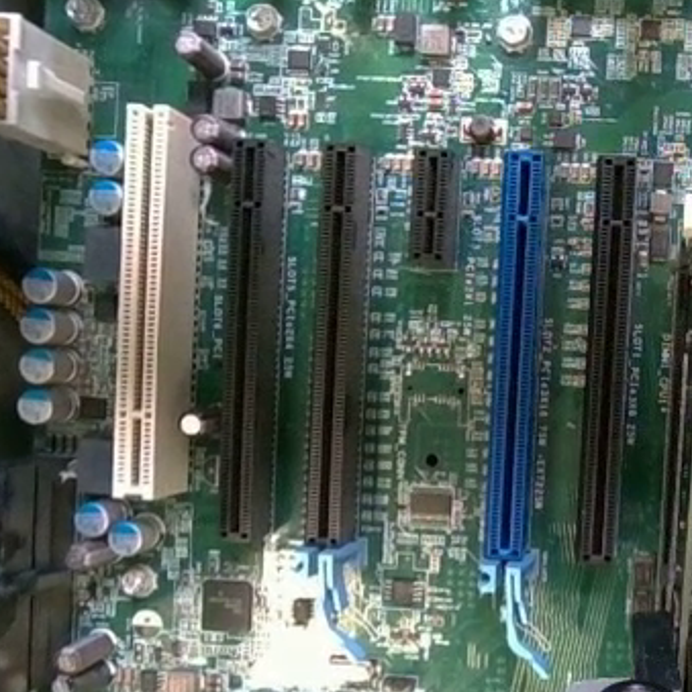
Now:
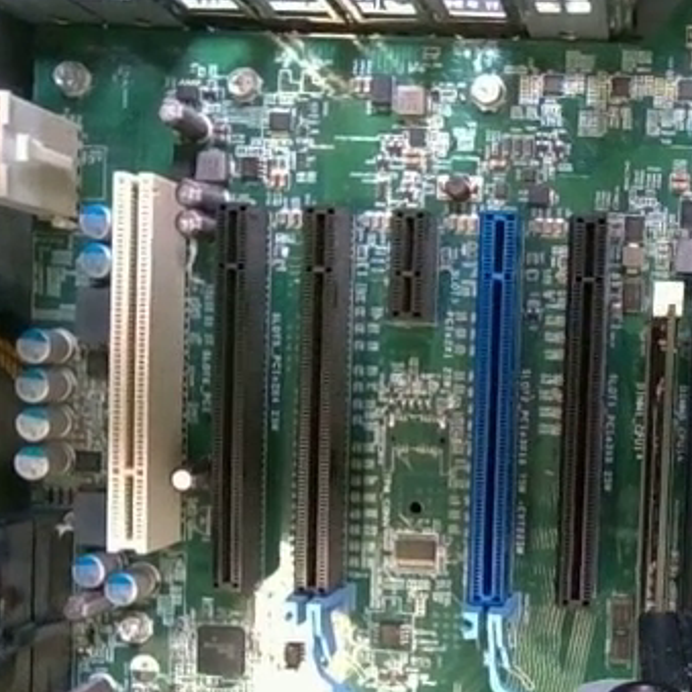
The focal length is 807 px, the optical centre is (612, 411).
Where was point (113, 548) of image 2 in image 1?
[118, 494]
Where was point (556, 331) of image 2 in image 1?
[580, 279]
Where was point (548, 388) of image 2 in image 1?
[571, 338]
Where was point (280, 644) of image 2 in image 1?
[289, 599]
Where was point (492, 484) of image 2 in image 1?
[513, 436]
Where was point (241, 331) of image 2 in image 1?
[256, 273]
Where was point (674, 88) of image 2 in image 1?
out of view
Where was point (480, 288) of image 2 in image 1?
[504, 232]
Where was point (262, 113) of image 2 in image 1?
[281, 51]
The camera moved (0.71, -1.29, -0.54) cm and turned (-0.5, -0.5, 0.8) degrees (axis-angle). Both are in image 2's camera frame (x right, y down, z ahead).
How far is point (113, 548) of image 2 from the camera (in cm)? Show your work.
In image 1: (118, 494)
Lens distortion: too large to triangulate
Depth by eye ≈ 17.9 cm
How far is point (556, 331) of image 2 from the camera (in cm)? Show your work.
In image 1: (580, 279)
Lens distortion: small
With the camera's turn undone = (580, 279) rotated by (0.5, 0.5, -0.8) degrees = (585, 272)
Parallax in y = 272 - 331 = -59 px
Pixels from centre = 272 - 411 = -139 px
Depth = (focal length · move down - pixels from centre · move ahead) / parallax = (807 · (-1.29) - (-139) · (-0.54)) / (-59) = (-1041.03 - 75.06) / (-59) = -1116.09 / (-59) = 18.9 cm
